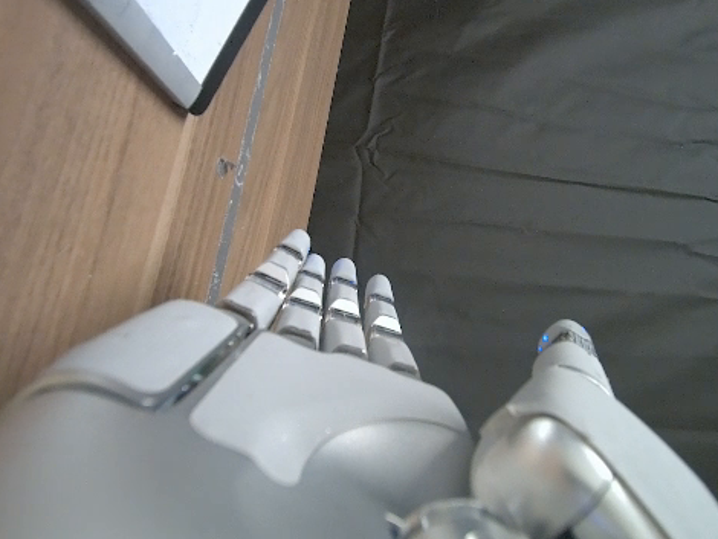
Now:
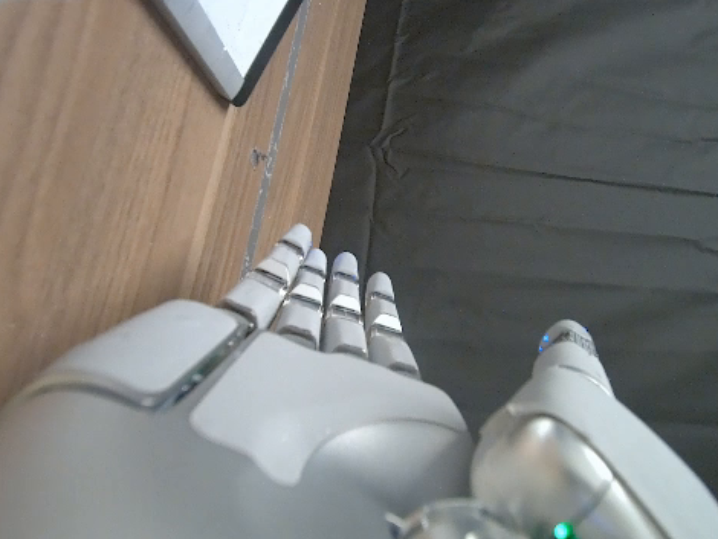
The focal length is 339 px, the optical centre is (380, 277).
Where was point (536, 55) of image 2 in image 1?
[527, 53]
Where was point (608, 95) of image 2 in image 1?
[599, 95]
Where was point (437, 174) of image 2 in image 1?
[425, 176]
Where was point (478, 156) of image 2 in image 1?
[467, 157]
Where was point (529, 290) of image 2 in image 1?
[517, 296]
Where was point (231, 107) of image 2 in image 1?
[189, 116]
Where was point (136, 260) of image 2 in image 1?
[71, 295]
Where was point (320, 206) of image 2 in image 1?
[302, 212]
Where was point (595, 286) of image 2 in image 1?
[584, 291]
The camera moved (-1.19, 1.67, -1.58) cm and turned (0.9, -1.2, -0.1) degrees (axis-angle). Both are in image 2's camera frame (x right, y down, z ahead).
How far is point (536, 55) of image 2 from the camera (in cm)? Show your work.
Match in image 1: (527, 53)
Lens distortion: small, but non-square pixels can throw off triangulation
Depth by eye ≈ 62.7 cm
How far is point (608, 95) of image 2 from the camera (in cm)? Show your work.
Match in image 1: (599, 95)
Lens distortion: small, but non-square pixels can throw off triangulation
Depth by eye ≈ 62.1 cm
